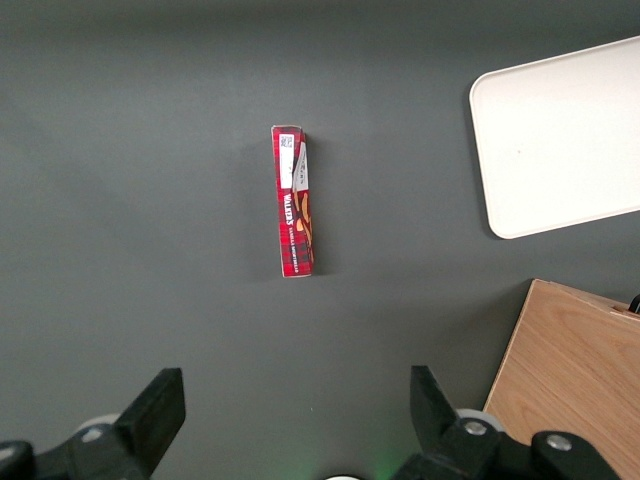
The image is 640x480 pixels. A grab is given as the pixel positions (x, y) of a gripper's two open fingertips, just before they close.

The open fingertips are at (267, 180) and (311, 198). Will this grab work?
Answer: Yes

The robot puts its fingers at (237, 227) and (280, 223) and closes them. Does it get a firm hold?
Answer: No

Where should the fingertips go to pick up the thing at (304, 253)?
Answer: [[267, 197], [310, 188]]

